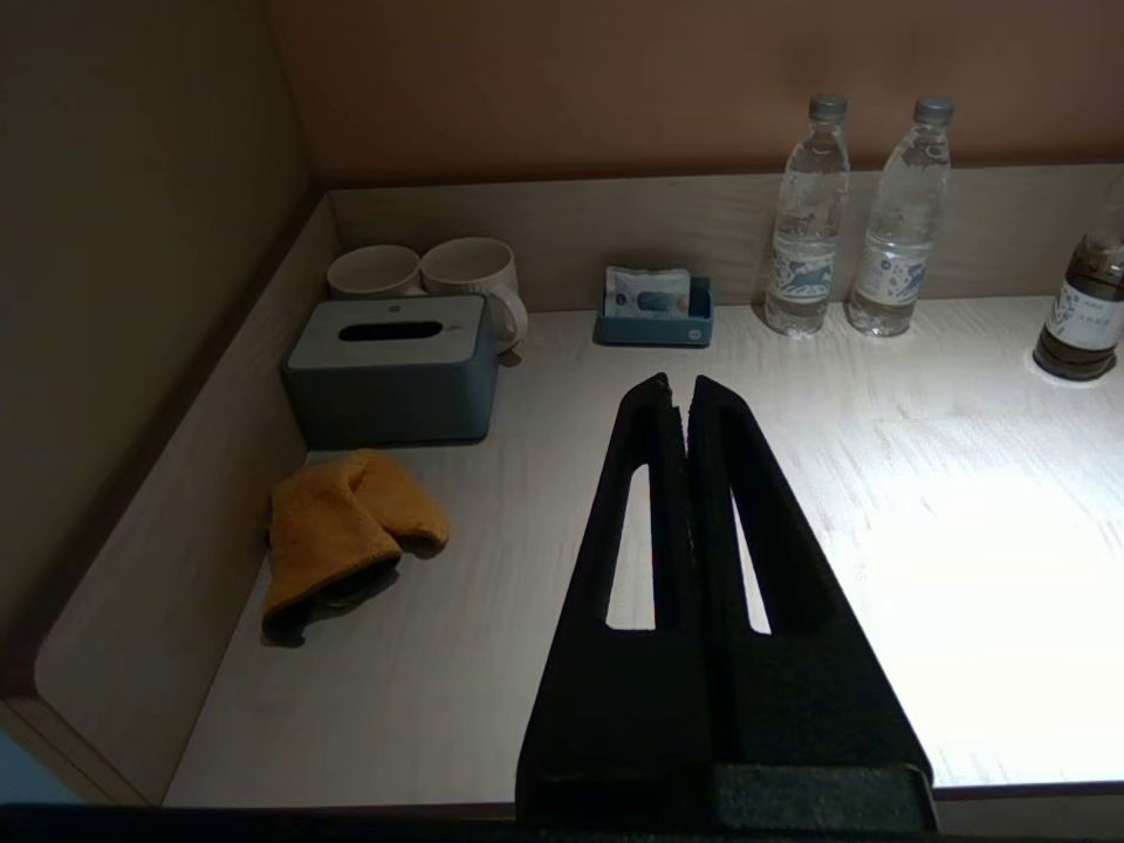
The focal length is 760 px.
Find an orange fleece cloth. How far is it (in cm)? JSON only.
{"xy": [353, 505], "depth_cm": 55.4}
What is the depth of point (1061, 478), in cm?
63.2
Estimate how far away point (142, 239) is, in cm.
47.1
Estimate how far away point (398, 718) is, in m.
0.492
